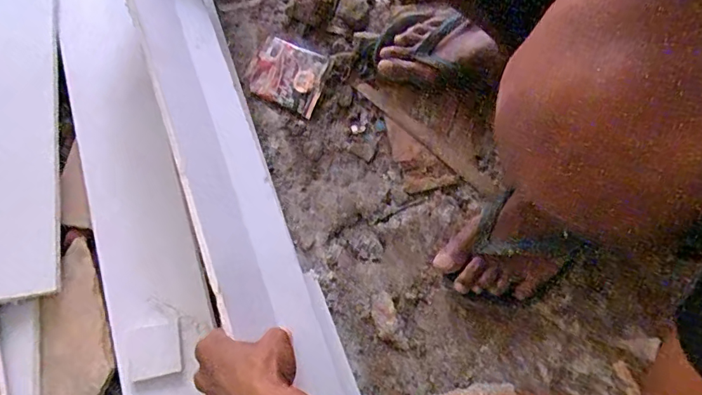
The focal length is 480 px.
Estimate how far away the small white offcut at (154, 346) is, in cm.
50.5
